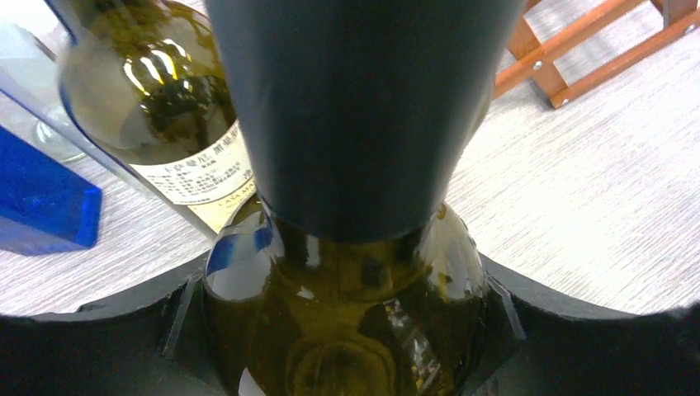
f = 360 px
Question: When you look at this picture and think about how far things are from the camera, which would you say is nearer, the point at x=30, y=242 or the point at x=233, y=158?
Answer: point at x=233, y=158

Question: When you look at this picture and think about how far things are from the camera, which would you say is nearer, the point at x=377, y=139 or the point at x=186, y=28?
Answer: point at x=377, y=139

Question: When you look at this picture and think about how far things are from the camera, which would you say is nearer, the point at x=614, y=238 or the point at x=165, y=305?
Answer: point at x=165, y=305

